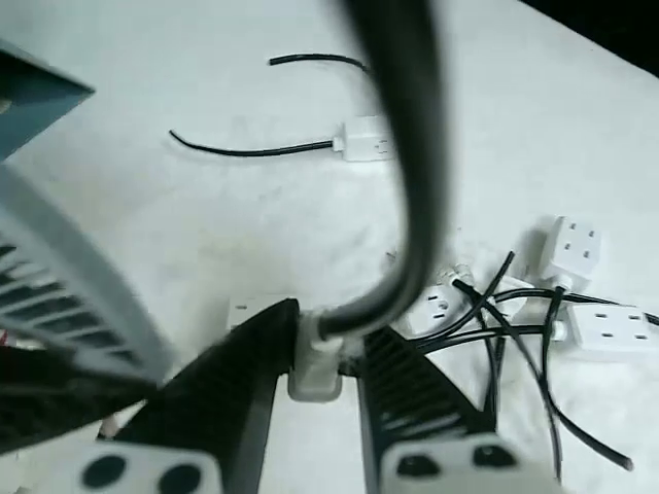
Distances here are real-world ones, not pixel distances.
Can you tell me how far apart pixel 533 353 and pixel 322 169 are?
0.632 ft

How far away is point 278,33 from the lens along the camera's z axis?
45.7 cm

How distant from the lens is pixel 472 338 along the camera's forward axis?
27.5 cm

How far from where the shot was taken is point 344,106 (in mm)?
404

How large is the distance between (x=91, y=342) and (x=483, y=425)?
0.070m

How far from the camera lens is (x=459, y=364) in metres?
0.272

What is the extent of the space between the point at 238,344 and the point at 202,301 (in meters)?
0.186

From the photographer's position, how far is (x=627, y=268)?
31.0cm

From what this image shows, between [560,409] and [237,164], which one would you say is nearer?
[560,409]

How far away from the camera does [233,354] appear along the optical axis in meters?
0.109

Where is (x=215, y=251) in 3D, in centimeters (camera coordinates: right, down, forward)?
(-7.2, 0.7, 31.1)

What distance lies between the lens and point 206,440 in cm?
8.1

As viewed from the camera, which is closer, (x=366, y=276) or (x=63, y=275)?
(x=63, y=275)

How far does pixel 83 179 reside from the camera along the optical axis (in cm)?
34.3

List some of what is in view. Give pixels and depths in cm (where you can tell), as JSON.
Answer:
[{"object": "black cable", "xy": [412, 184]}, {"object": "white block", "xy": [250, 307]}, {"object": "white two-prong plug", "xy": [312, 373], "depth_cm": 12.0}]

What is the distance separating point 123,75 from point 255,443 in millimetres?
404

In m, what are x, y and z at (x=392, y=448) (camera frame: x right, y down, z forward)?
(0.012, 0.035, 0.079)

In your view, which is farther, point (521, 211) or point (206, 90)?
point (206, 90)
